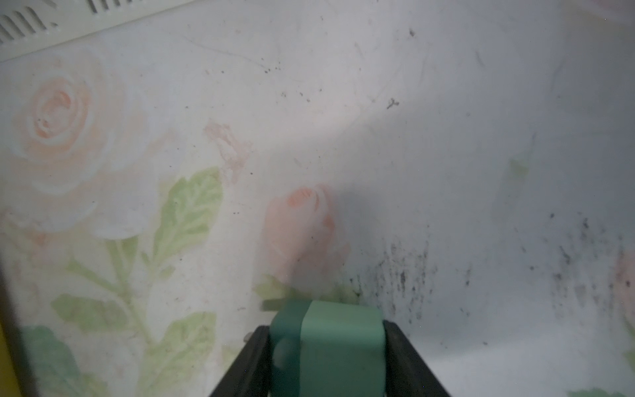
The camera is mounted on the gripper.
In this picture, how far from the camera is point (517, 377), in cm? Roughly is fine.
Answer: It's 11 cm away.
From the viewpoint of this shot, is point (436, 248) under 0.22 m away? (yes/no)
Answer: yes
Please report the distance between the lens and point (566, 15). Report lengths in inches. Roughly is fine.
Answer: Somewhere near 4 in.
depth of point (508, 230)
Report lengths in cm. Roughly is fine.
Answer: 11 cm, roughly.
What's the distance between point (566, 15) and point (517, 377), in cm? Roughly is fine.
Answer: Around 16 cm, point to point.
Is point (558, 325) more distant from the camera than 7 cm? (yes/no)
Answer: yes
